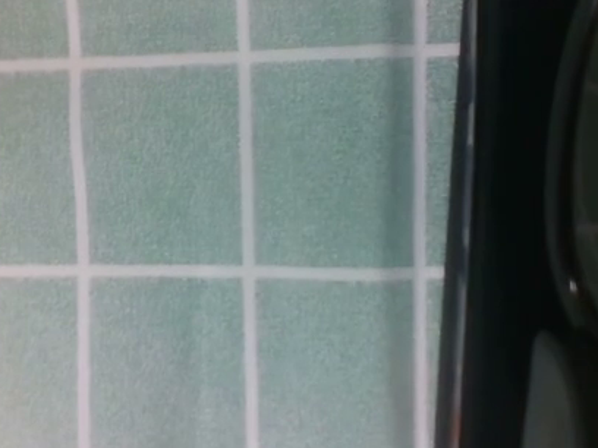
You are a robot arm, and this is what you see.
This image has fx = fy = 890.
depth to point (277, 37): 0.200 metres
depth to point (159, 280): 0.209 metres
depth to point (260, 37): 0.200 metres
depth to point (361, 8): 0.197 metres
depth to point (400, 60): 0.197 metres
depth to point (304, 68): 0.200 metres
